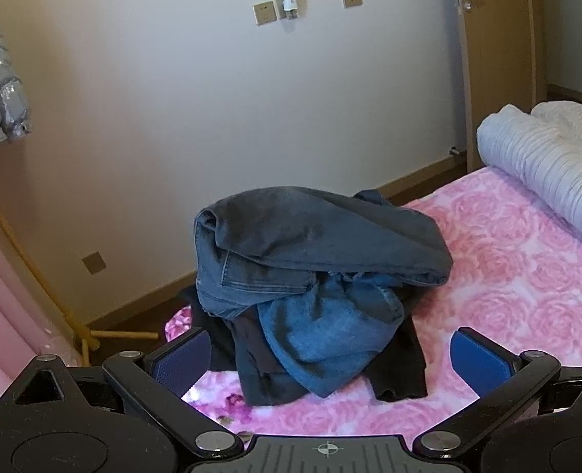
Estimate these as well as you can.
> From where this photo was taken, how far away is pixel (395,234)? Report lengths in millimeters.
approx. 452 mm
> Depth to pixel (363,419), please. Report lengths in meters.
approx. 0.405 m
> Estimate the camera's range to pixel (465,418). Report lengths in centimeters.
approx. 6.1 cm
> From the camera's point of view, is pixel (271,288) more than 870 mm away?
no
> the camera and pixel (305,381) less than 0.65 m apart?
yes
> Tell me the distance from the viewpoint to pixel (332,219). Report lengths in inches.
approx. 18.4 in
